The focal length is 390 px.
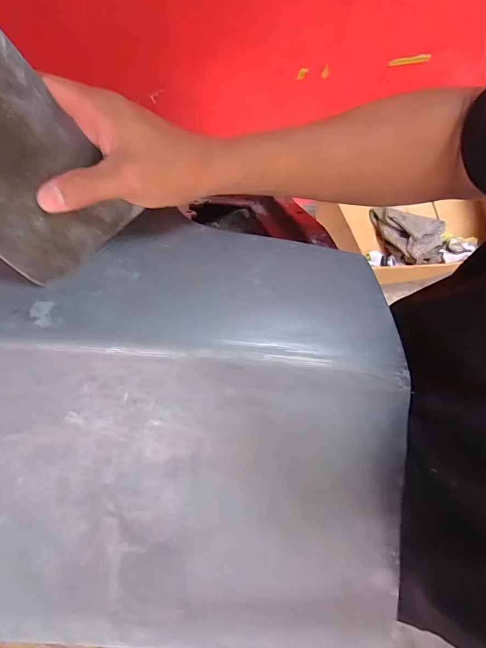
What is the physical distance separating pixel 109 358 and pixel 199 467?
11.1 cm

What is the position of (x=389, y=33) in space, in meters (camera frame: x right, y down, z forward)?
(0.391, -0.783, 0.984)

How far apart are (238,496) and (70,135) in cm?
28.7

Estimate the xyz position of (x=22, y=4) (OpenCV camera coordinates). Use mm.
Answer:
(-508, -734, 767)

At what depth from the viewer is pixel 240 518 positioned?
1.073ft

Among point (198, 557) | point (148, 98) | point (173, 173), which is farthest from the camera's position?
point (148, 98)

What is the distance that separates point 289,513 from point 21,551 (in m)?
0.221

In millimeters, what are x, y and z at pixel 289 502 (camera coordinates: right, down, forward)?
(35, 138, 327)

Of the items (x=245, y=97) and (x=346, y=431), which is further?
(x=245, y=97)

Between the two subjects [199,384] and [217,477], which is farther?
[217,477]

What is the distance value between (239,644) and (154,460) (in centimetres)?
22.9

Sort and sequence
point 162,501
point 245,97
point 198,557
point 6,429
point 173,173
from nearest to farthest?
point 173,173
point 6,429
point 162,501
point 198,557
point 245,97

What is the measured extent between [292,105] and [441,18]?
0.424 metres

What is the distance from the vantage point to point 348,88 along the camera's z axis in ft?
3.721

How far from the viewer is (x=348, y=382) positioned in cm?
27.5

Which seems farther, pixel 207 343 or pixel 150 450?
pixel 150 450

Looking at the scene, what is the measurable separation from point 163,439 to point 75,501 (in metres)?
0.089

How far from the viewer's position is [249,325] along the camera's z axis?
0.857 ft

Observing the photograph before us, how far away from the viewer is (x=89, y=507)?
307 mm

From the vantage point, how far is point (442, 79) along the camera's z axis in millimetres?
1145

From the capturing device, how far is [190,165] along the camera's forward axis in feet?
0.816

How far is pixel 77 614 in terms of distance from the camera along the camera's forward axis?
372mm

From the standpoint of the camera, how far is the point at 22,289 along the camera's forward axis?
24.4cm
